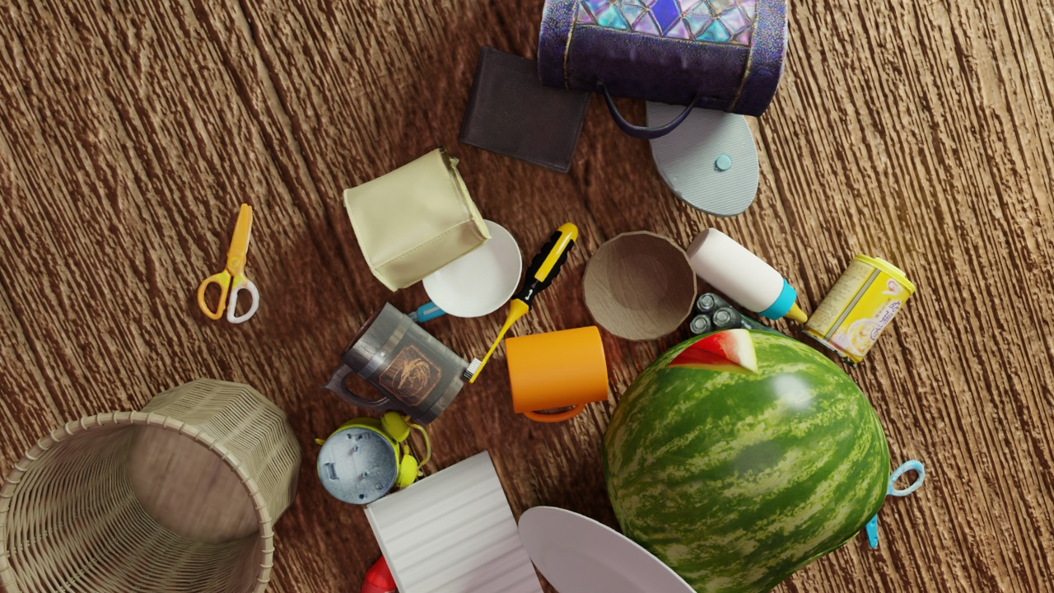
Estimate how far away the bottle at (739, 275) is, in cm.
78.9
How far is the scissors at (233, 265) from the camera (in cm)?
77.9
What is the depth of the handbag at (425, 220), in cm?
74.4
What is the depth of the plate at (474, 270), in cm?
77.6
